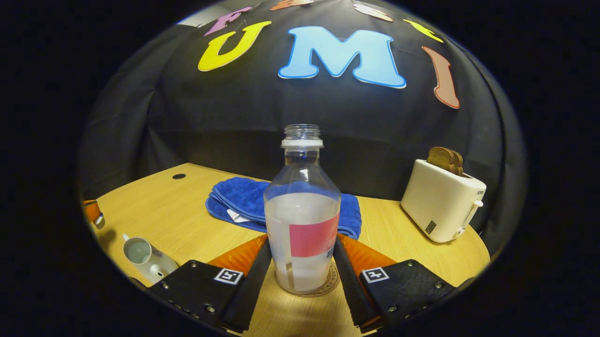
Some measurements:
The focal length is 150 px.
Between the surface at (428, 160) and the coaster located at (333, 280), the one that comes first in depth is the coaster located at (333, 280).
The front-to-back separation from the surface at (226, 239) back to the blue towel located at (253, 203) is 3 inches.
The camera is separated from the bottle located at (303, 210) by 3 inches.
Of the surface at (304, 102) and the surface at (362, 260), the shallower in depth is the surface at (362, 260).
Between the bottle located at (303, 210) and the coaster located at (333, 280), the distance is 4 inches.
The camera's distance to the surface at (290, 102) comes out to 12 inches.
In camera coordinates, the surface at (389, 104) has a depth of 10 inches.
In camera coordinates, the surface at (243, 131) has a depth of 15 inches.
